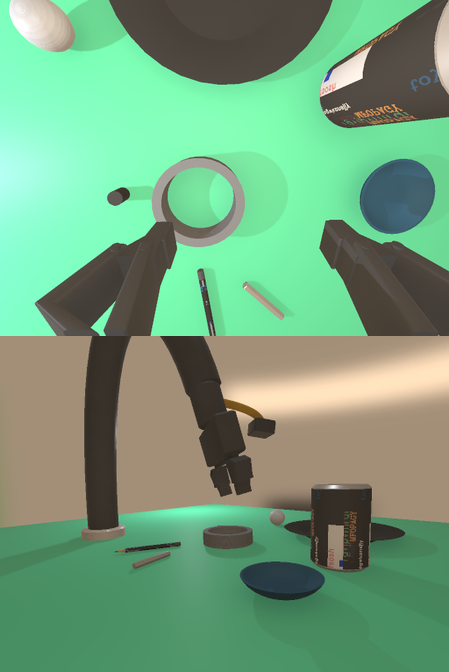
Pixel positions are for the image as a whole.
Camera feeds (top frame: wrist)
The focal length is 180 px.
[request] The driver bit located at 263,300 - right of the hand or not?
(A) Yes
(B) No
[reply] A
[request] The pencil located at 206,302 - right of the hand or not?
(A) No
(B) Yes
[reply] A
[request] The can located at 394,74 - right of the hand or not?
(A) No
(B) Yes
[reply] B
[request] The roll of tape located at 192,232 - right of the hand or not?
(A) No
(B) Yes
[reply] A
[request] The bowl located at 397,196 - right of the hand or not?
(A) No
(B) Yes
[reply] B
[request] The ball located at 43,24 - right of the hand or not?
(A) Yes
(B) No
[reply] B
